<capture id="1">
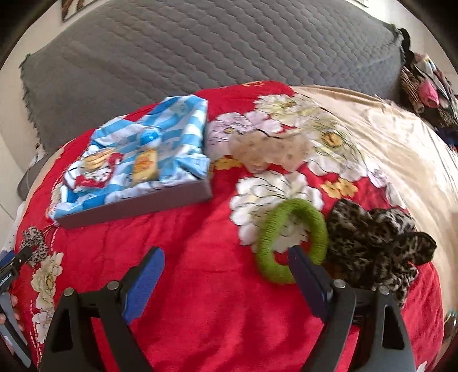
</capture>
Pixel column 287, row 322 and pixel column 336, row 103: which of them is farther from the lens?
Pixel column 336, row 103
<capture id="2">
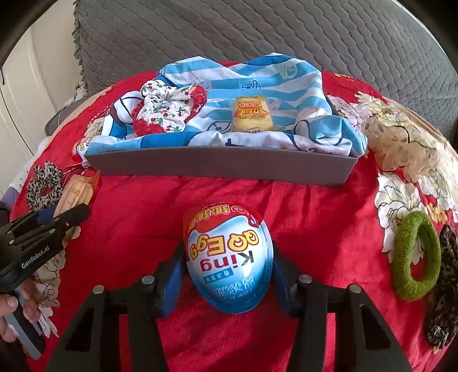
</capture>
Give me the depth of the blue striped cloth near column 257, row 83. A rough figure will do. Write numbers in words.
Twenty-five centimetres
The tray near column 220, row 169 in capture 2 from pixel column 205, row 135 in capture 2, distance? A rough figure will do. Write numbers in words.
Three centimetres
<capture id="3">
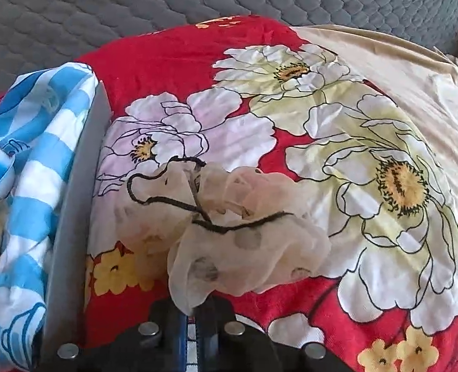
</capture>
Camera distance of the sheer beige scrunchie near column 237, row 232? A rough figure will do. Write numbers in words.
Nine centimetres
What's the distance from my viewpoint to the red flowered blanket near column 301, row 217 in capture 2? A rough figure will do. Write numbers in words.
Thirteen centimetres
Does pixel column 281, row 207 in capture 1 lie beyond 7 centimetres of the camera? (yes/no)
Yes
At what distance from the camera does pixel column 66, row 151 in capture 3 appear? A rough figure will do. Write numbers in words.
Fourteen centimetres
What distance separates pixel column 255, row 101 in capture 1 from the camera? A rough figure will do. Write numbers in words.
Thirty-seven centimetres
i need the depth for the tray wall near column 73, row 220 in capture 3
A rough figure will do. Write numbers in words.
Thirteen centimetres
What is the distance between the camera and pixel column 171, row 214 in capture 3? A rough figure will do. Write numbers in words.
Ten centimetres
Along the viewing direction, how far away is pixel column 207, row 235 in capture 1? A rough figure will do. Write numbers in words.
Seventeen centimetres
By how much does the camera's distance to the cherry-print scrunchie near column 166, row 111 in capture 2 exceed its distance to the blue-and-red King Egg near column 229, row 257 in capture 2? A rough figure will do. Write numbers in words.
Nine centimetres
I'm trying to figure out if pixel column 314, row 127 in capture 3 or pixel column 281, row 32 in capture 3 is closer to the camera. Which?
Pixel column 314, row 127 in capture 3
